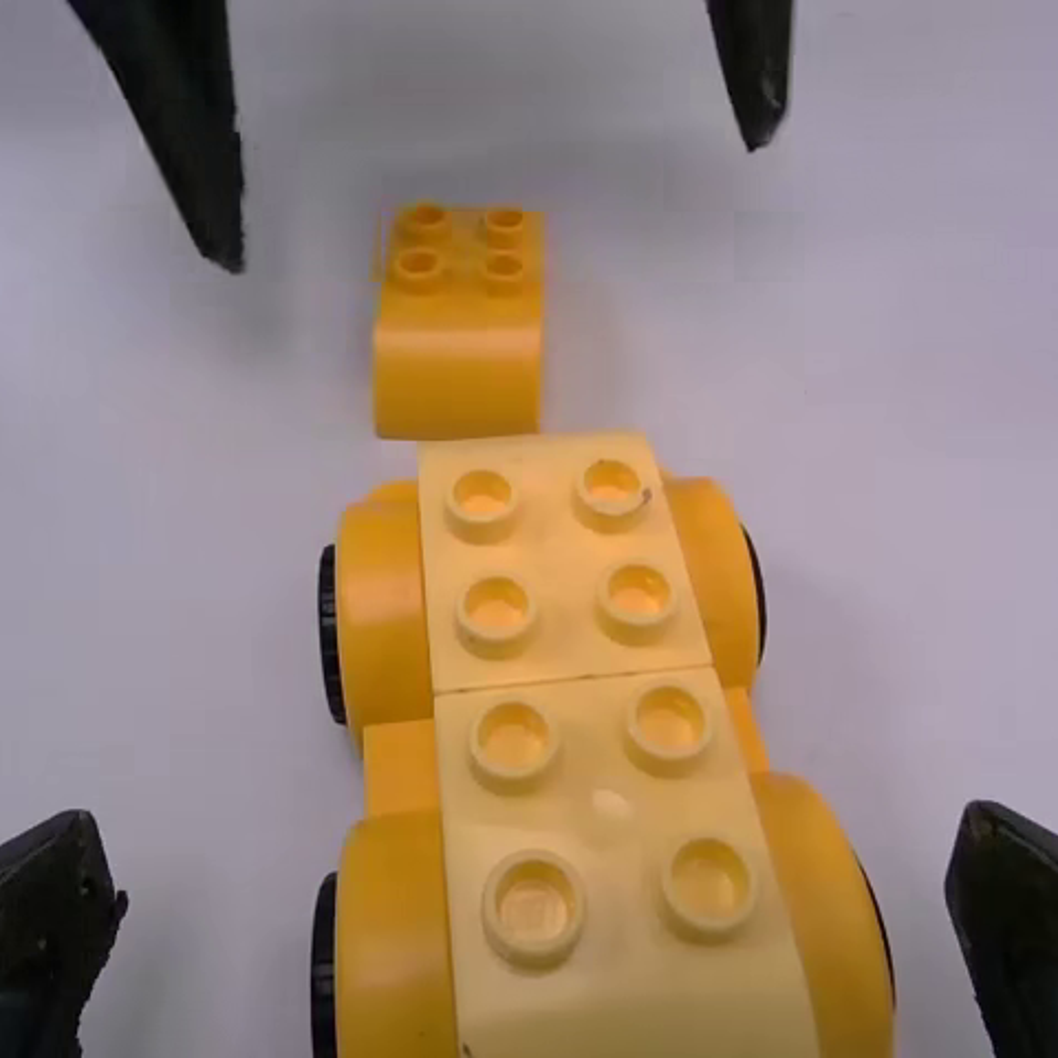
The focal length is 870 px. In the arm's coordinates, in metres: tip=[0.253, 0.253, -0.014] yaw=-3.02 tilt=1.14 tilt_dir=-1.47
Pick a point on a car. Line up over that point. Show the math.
Car: pixel (578, 752)
Spot straight below the gripper: (531, 856)
Offset right in the picture: about 0.004 m
Offset up in the picture: about 0.007 m
Picture right, in the arm's axes = (cos(yaw), sin(yaw)) = (cos(-3.02), sin(-3.02)) = (-0.993, -0.121)
Picture up, in the arm's axes = (-sin(yaw), cos(yaw)) = (0.121, -0.993)
Move = offset right * picture right + offset up * picture up = 0.004 * (-0.993, -0.121) + 0.007 * (0.121, -0.993) = (-0.003, -0.007) m
Goal = tip + move = (0.253, 0.253) + (-0.003, -0.007) = (0.250, 0.246) m
Distance to move = sqrt((-0.003)^2 + (-0.007)^2) = 0.008 m
Lined up already (within 0.02 m)? 0.008 < 0.02, so yes
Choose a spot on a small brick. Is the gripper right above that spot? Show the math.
Small brick: pixel (459, 331)
Spot straight below the gripper: (531, 856)
Offset right in the picture: about -0.012 m
Offset up in the picture: about 0.096 m
Picture right, in the arm's axes = (cos(yaw), sin(yaw)) = (cos(-3.02), sin(-3.02)) = (-0.993, -0.121)
Picture up, in the arm's axes = (-sin(yaw), cos(yaw)) = (0.121, -0.993)
Move = offset right * picture right + offset up * picture up = -0.012 * (-0.993, -0.121) + 0.096 * (0.121, -0.993) = (0.024, -0.094) m
Goal = tip + move = (0.253, 0.253) + (0.024, -0.094) = (0.277, 0.159) m
Distance to move = sqrt(0.024^2 + (-0.094)^2) = 0.097 m
Lined up (within 0.02 m)? 0.097 >= 0.02, so no
